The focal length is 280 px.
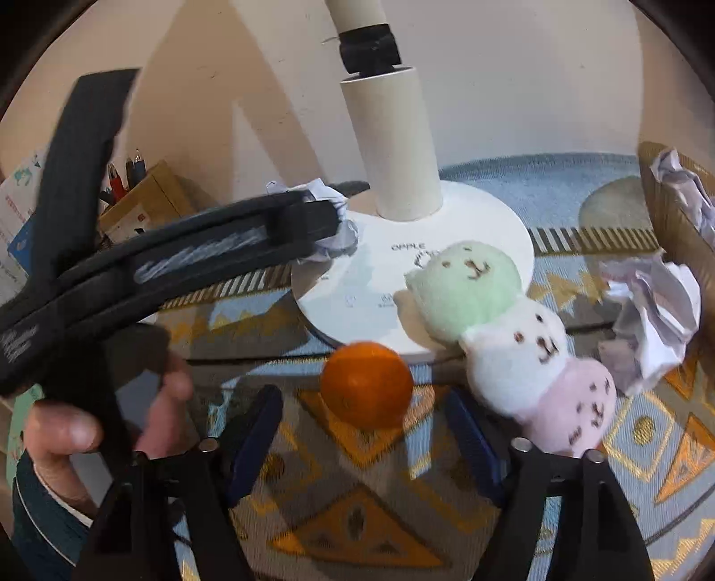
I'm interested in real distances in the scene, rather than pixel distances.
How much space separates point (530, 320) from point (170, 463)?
0.132 m

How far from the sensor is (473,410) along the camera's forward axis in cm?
8.9

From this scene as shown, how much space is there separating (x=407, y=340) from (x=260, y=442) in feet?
0.251

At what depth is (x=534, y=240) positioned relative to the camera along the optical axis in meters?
0.156

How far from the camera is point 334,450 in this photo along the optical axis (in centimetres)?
11.8

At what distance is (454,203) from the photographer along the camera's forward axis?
0.172 meters

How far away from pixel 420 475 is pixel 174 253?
12.1cm

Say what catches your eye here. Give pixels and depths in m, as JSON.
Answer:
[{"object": "patterned rug", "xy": [358, 519], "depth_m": 0.096}, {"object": "orange", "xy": [367, 385], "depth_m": 0.098}, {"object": "three-scoop plush", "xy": [510, 344], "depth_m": 0.085}]

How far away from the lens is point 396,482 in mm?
103

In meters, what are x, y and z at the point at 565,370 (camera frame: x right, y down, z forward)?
(0.075, 0.021, 0.079)

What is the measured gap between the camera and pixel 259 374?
15.4 cm

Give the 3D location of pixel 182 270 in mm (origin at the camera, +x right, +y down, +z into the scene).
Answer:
(-48, -12, 63)

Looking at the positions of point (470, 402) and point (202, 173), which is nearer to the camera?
point (470, 402)

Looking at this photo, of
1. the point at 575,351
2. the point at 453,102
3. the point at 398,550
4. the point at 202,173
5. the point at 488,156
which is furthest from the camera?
the point at 202,173

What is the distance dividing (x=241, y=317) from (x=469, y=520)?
18.6 centimetres

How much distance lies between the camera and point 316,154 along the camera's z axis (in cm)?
21.2

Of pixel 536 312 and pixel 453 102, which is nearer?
pixel 536 312

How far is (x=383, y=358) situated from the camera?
0.103m
